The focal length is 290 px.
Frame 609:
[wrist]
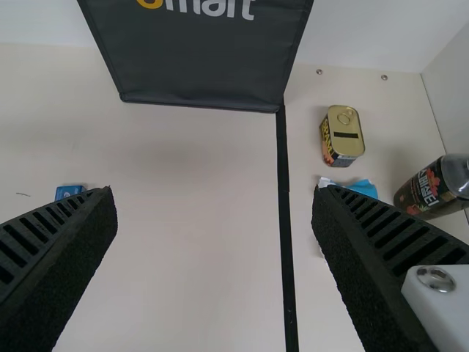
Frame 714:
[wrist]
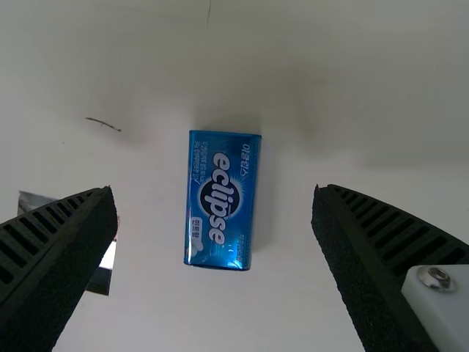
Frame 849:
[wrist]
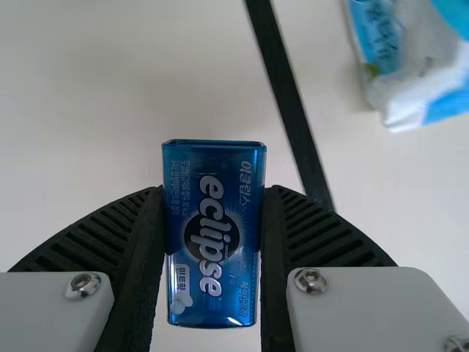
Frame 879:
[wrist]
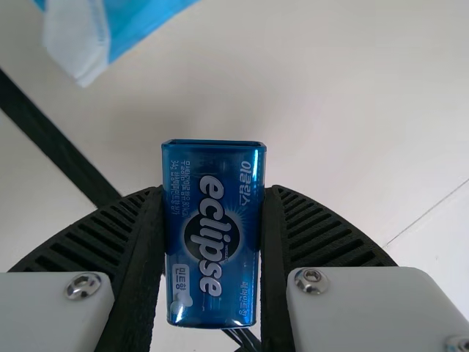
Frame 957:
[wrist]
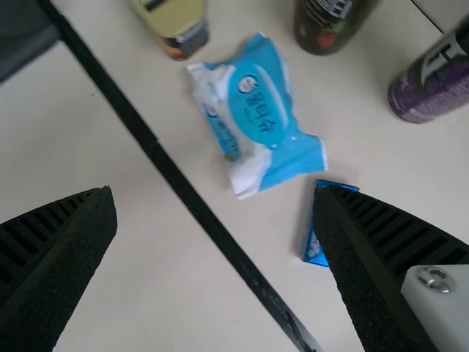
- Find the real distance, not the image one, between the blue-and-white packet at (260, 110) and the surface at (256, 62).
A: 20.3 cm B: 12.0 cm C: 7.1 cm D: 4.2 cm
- D
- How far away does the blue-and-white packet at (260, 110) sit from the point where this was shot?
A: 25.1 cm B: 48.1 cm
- A
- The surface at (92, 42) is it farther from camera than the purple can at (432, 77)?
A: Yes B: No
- A
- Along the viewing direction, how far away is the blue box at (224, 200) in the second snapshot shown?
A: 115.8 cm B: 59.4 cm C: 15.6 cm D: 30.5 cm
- C
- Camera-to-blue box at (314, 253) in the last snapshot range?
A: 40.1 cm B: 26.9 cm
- B
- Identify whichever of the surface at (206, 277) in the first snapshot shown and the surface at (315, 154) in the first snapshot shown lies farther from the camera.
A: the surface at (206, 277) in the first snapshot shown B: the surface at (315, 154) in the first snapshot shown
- B
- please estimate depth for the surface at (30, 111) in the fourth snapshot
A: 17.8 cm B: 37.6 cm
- A
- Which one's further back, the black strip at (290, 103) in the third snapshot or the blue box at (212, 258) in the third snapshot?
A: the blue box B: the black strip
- B
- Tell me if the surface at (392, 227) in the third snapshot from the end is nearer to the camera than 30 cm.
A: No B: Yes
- B
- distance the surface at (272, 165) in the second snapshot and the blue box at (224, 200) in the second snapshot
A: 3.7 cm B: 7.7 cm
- A
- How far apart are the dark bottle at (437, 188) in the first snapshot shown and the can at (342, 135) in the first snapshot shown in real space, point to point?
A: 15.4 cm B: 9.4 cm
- A
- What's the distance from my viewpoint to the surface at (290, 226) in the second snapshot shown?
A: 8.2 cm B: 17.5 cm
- B
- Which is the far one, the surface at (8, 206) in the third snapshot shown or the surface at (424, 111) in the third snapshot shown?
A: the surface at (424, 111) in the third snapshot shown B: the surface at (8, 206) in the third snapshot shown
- B
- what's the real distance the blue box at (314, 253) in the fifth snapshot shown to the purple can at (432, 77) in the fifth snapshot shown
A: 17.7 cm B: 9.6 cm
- A
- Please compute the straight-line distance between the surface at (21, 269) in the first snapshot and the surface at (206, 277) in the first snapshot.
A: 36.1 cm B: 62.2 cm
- A
